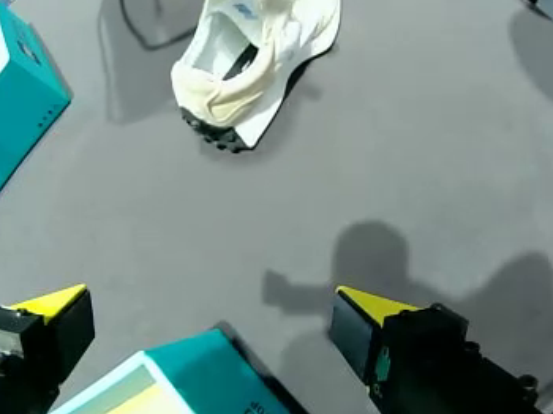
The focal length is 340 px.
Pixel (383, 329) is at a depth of 8 cm.
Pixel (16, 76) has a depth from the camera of 33 cm.
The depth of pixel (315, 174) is 34 cm.
